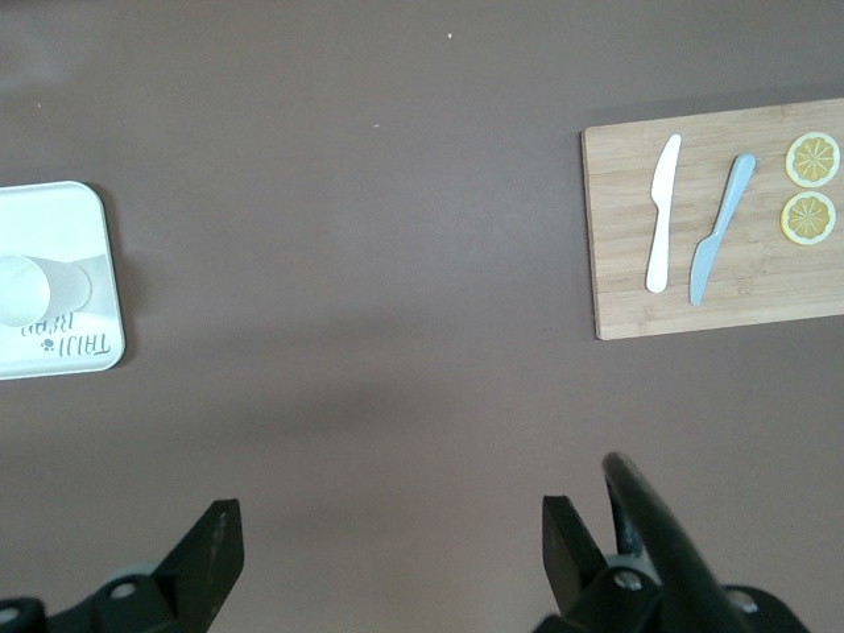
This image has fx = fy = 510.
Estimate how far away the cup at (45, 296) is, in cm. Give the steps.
Physical span ≈ 6.2 cm
Endpoints: (45, 260), (45, 319)
Span in the image = 319 - 260 = 59 px
Depth = focal length * physical span / span in the image = 510 * 6.2 / 59 = 53.6 cm
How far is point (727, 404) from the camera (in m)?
0.600
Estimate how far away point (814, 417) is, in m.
0.600
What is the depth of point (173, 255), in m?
0.589
